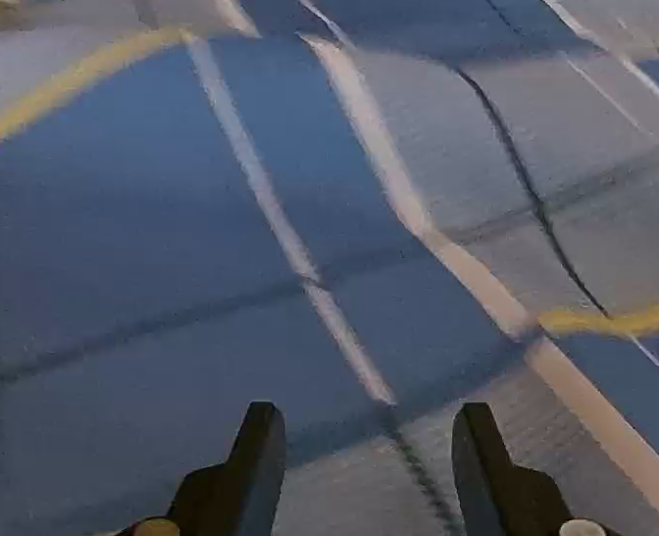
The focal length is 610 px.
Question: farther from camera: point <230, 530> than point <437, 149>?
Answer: No.

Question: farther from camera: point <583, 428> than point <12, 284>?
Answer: No.

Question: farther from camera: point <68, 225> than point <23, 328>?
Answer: Yes.

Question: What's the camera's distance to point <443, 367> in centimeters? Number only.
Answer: 15

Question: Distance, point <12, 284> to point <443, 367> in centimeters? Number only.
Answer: 12

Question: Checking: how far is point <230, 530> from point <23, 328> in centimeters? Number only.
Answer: 10

